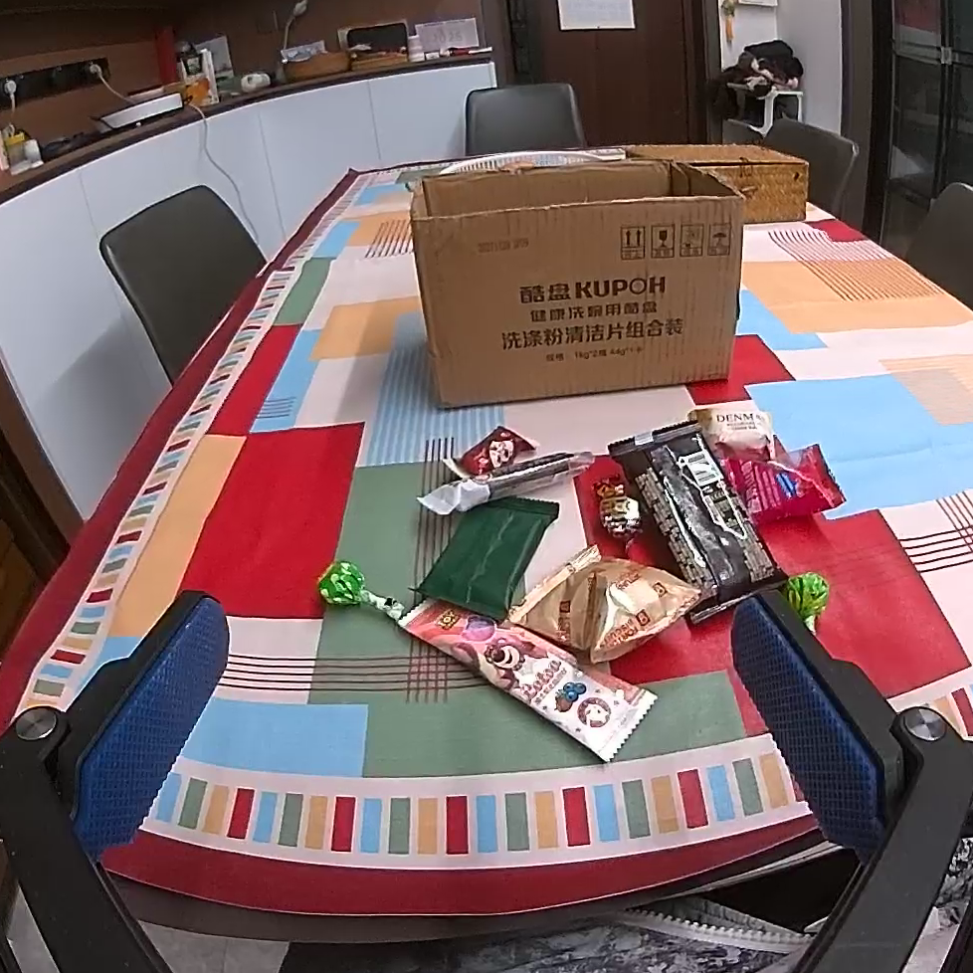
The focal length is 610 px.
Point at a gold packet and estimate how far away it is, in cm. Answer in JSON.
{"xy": [607, 607], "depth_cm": 25.5}
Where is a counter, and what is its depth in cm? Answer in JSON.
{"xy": [189, 144], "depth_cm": 146.1}
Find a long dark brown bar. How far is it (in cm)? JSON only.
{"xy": [696, 517], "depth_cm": 31.3}
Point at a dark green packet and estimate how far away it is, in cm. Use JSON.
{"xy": [487, 552], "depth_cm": 32.4}
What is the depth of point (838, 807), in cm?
6.1
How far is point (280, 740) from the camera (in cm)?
24.9
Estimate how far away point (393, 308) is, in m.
0.640
